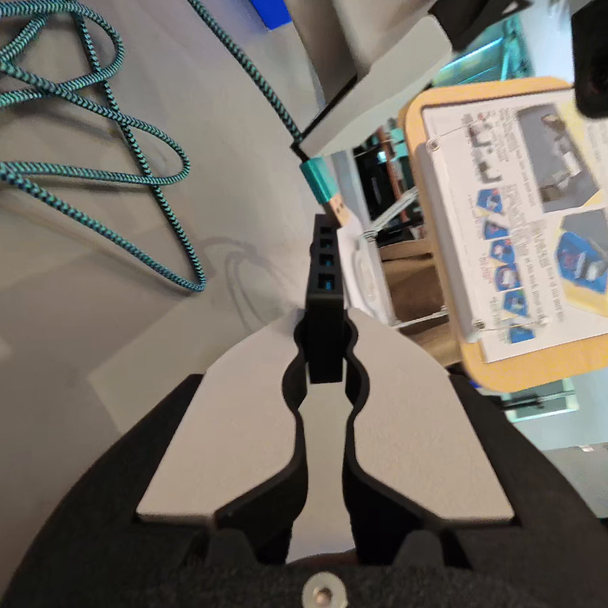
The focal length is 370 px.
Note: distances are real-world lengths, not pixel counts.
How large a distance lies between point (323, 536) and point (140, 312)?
0.607 feet

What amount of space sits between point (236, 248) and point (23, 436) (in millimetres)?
159

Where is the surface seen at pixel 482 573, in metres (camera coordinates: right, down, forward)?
(0.027, 0.041, 0.049)

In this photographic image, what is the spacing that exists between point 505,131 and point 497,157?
0.113 feet

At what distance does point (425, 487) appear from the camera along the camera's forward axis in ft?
0.207

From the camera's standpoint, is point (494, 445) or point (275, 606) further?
point (494, 445)

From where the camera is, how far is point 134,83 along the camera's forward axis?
0.667 feet

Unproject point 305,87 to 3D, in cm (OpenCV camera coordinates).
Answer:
(0.6, -29.2, 54.3)

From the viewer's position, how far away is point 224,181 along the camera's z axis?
0.839ft

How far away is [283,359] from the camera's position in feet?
0.326

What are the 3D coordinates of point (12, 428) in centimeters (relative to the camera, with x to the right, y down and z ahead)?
(-8.0, 3.5, 10.5)

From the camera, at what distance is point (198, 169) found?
9.15 inches

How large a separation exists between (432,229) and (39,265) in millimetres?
354

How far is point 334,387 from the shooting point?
0.324 metres

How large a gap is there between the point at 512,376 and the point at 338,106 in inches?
13.74

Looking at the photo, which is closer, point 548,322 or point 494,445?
point 494,445

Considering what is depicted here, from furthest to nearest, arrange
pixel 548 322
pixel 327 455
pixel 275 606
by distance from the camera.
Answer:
1. pixel 548 322
2. pixel 327 455
3. pixel 275 606

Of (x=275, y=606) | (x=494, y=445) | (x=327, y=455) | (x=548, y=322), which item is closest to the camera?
(x=275, y=606)

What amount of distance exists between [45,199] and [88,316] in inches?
1.53

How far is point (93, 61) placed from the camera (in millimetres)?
177

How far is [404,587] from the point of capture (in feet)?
0.149

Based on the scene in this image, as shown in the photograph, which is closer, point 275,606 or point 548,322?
point 275,606

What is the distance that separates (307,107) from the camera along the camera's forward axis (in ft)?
1.727
